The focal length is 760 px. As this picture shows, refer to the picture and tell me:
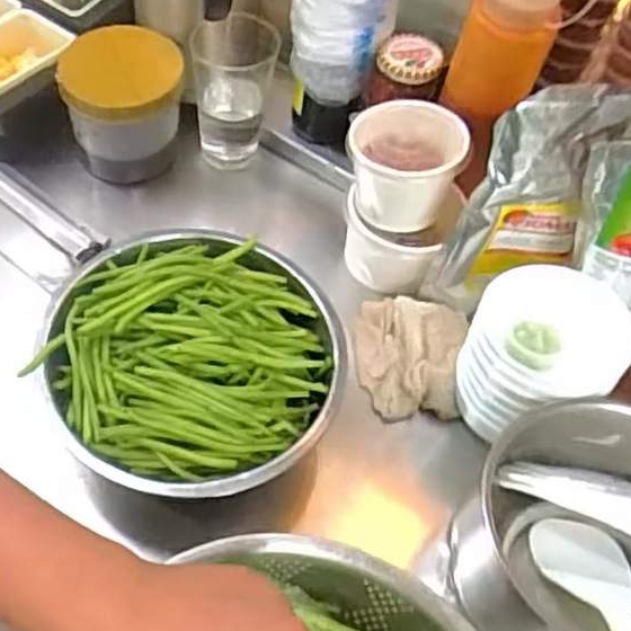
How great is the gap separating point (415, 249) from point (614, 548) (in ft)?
0.92

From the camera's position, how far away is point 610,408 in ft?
1.88

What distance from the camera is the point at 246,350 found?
589mm

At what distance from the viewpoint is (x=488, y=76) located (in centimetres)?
69.6

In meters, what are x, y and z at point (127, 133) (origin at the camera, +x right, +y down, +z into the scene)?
(-0.188, -0.182, 0.728)

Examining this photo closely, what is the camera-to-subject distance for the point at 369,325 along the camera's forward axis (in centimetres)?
71.9

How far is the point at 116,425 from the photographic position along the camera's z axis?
536 millimetres

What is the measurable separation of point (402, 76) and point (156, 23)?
0.29 m

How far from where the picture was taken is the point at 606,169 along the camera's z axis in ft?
1.88

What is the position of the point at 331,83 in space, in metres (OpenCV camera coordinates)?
(0.013, -0.228, 0.749)

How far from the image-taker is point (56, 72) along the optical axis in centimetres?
73.8

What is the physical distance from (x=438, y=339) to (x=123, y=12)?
19.62 inches

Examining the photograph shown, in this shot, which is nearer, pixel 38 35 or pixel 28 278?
pixel 28 278

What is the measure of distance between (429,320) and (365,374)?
0.08m

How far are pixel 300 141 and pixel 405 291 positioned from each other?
0.21 meters

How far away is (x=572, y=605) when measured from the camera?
1.748 ft

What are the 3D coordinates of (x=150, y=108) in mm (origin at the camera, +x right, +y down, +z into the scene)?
(-160, -200, 709)

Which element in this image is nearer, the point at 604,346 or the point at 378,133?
the point at 604,346

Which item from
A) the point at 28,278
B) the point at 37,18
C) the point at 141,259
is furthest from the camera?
the point at 37,18

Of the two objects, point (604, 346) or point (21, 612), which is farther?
point (604, 346)

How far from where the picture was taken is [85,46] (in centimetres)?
76.2

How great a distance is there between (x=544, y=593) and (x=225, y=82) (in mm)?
562

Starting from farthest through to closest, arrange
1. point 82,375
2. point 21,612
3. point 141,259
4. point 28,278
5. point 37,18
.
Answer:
point 37,18
point 28,278
point 141,259
point 82,375
point 21,612
